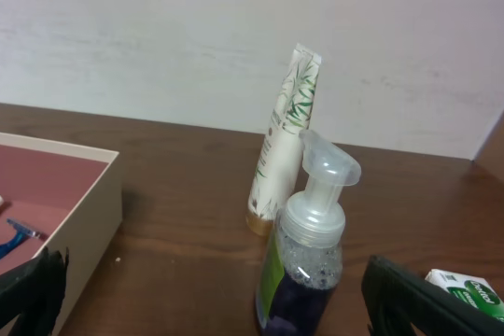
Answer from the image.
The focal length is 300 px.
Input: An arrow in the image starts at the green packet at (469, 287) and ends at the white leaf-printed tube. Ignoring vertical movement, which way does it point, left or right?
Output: left
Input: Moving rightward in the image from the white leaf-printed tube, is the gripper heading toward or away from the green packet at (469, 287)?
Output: toward
